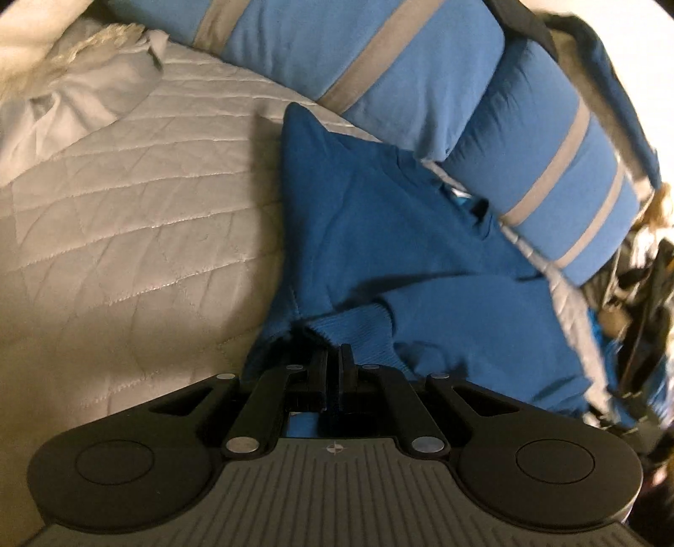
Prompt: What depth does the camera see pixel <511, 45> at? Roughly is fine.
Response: 0.36 metres

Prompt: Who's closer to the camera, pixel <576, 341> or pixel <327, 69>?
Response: Pixel <327, 69>

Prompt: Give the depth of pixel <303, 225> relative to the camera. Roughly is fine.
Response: 0.21 metres

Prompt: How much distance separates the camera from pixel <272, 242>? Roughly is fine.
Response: 0.22 metres

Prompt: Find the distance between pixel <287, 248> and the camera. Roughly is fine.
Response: 0.20 metres

